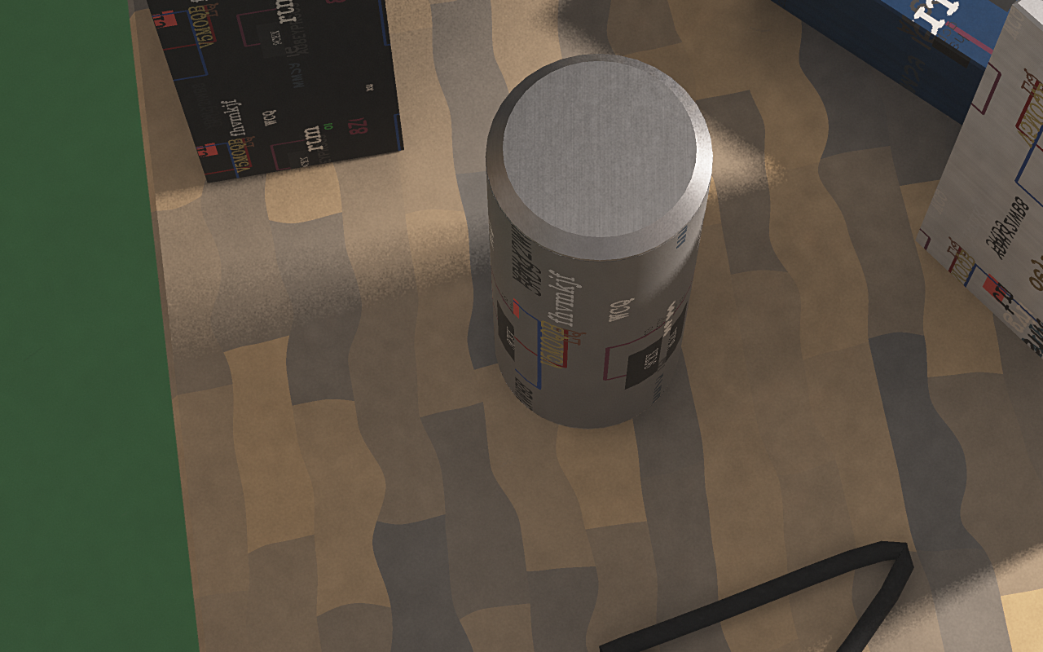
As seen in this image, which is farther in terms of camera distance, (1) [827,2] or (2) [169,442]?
(2) [169,442]

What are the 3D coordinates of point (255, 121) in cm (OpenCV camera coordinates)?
(-7.5, -5.8, 63.0)

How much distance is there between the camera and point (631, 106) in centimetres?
52.1

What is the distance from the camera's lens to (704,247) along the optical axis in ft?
2.145

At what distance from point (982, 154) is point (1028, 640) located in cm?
13.5

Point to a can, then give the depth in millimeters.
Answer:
(594, 235), 510 millimeters

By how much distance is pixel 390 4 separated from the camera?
683mm

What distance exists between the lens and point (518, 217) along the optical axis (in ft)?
1.688

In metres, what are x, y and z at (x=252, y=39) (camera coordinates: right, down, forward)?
(-0.071, -0.075, 0.585)

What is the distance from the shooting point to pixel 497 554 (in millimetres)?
622

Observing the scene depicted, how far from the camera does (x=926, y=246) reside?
0.650 meters

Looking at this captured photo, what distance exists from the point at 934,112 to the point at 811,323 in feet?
0.257

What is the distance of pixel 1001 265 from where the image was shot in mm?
620

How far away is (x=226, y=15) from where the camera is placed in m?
0.572

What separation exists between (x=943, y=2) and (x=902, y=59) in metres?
0.024

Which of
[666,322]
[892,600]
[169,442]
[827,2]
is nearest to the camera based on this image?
[666,322]

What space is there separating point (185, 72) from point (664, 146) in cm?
14.7

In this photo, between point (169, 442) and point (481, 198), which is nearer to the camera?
point (481, 198)
